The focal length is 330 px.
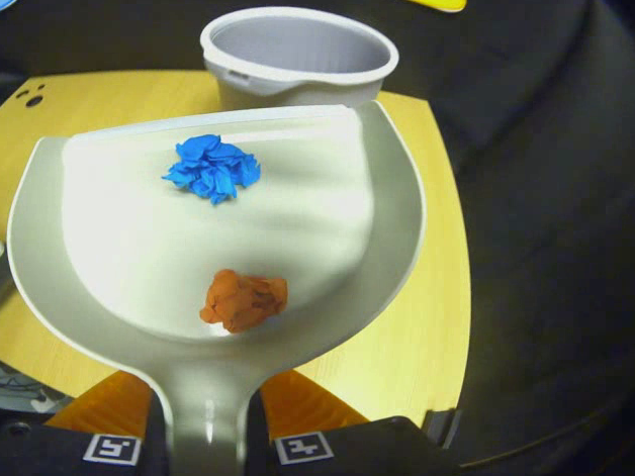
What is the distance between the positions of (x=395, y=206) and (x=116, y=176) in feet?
0.502

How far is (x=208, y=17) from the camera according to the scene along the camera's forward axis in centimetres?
38.8

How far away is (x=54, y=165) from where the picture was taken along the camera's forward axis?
0.459 feet

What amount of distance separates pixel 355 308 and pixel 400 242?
0.037 meters

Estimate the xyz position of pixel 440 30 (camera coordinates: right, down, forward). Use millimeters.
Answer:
(227, -334, 378)

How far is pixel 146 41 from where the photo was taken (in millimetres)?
423

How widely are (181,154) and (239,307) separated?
99 millimetres

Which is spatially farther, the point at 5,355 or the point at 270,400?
the point at 5,355

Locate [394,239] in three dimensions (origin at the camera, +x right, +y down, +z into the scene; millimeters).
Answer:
(36, 1, 145)

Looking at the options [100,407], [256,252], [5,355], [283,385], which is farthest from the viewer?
[5,355]

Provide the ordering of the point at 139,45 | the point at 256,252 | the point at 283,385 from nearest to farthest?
the point at 283,385 → the point at 256,252 → the point at 139,45

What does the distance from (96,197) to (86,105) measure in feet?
1.556

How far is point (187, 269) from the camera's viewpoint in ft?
0.487

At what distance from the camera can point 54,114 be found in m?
0.414

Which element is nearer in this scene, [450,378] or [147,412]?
[147,412]

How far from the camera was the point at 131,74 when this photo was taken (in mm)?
491

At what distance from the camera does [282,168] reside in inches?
6.85

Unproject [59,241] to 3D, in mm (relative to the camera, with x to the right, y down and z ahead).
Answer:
(-136, 5, 134)

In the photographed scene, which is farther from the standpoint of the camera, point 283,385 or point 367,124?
point 367,124

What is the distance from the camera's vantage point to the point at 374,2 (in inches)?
13.71

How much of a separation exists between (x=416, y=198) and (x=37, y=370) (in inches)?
16.20

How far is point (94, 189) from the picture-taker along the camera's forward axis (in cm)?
15.1

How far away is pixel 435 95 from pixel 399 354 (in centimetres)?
48.0
